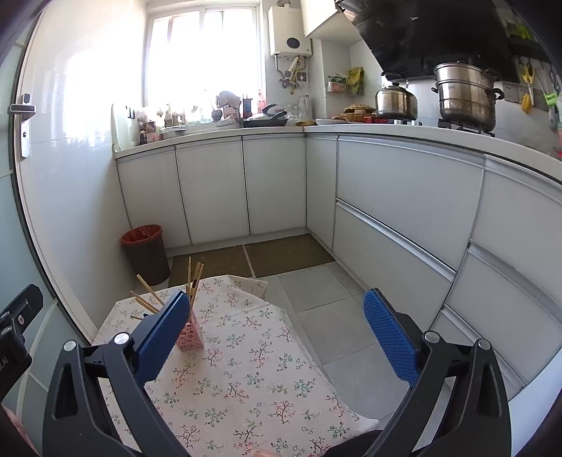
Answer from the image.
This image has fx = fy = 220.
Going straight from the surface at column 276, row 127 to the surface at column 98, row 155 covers 102.7 cm.
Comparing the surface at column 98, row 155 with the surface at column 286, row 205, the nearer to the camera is the surface at column 98, row 155.
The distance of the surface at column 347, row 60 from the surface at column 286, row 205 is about 135.4 cm.
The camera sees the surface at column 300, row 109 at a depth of 156.5 cm.
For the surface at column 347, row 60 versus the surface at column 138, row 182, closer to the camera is the surface at column 138, row 182.
